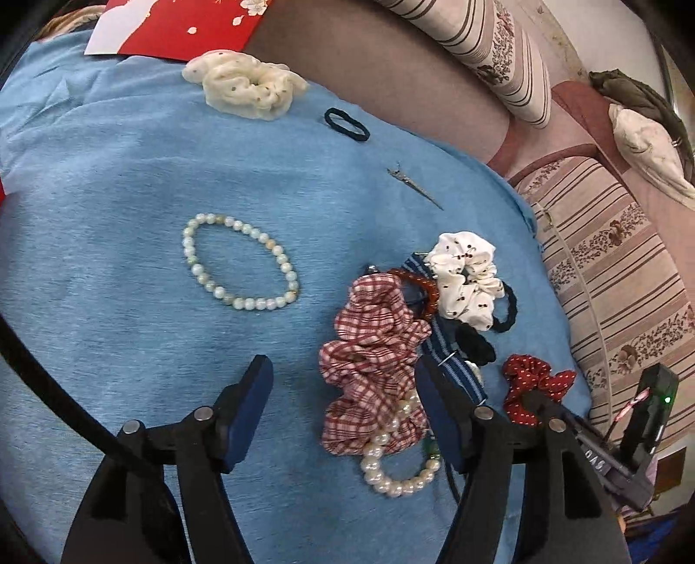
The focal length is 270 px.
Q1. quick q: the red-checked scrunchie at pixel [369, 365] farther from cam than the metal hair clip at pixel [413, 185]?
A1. no

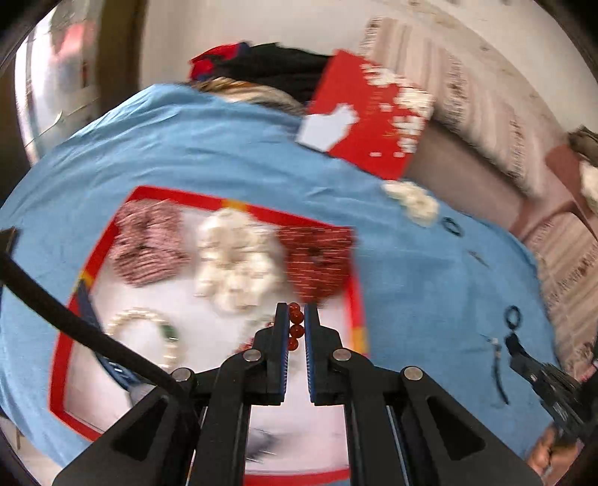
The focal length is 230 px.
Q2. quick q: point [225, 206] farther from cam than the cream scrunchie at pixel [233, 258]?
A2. yes

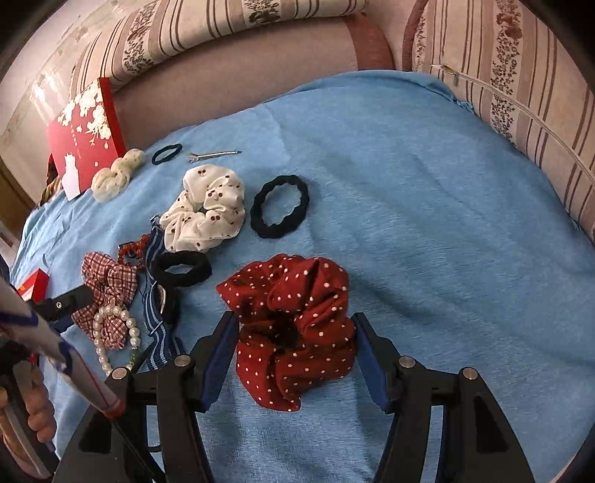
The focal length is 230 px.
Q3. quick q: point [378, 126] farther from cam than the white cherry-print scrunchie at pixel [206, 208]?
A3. yes

